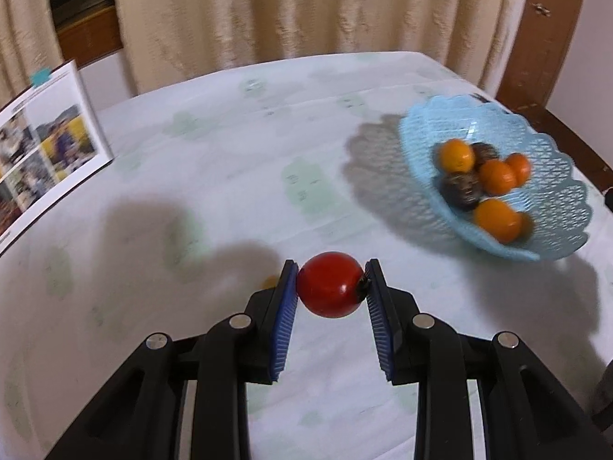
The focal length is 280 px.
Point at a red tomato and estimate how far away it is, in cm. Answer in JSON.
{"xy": [328, 281], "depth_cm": 10.9}
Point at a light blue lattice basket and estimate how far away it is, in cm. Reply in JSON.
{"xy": [555, 200], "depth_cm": 23.5}
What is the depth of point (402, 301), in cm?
9.3
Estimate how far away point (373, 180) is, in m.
0.27
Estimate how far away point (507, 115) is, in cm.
28.8
